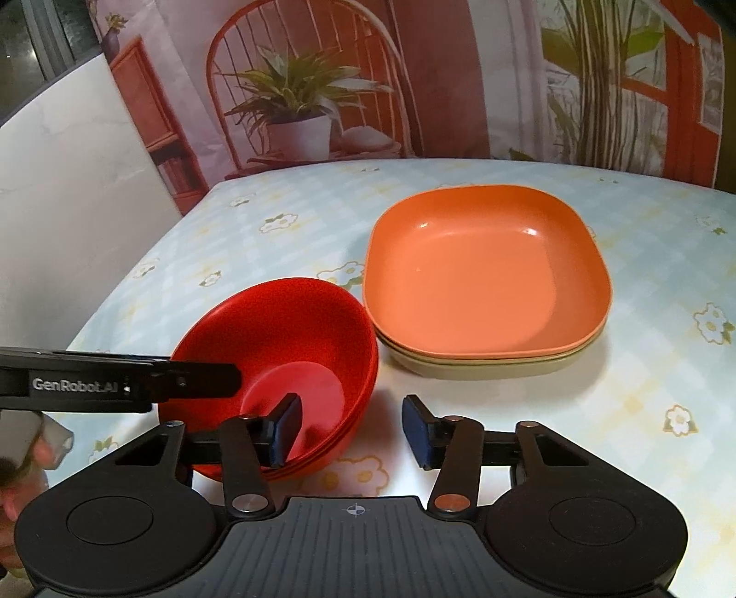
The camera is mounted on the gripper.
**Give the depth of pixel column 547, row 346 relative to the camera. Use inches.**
Approximately 6.6 inches

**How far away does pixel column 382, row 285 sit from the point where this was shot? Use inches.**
Approximately 8.6 inches

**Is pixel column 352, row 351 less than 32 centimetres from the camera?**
Yep

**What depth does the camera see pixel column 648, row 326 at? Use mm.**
Approximately 163 millimetres

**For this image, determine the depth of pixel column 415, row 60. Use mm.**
Approximately 379 millimetres

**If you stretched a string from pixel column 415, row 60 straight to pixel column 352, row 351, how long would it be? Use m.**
Approximately 0.450 metres

